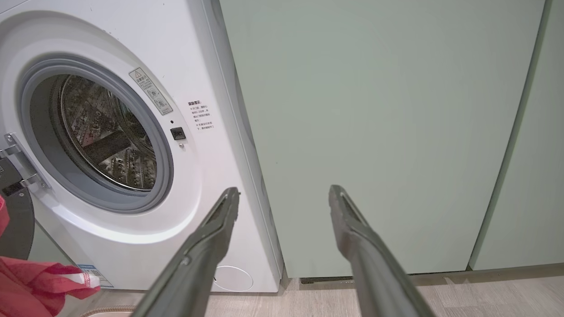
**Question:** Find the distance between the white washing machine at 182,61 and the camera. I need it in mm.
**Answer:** 321

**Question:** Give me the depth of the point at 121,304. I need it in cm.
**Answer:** 65.7

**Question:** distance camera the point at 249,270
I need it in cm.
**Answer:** 54.2

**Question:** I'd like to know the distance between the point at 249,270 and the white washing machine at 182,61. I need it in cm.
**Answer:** 47.6

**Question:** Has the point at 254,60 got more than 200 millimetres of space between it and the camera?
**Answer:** Yes.

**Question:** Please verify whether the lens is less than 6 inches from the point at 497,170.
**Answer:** No.

